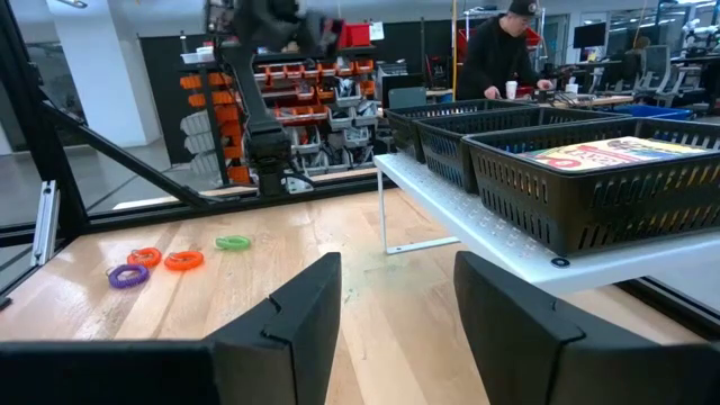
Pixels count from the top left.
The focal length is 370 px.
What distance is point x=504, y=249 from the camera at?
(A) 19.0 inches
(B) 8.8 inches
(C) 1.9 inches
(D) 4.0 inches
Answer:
(B)
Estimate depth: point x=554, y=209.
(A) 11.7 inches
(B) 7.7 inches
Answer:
(B)
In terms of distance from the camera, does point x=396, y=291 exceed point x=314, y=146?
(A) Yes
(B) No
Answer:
(B)
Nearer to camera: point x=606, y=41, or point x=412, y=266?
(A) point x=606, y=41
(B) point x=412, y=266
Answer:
(B)
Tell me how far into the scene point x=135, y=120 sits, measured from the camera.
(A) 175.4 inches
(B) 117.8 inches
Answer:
(A)
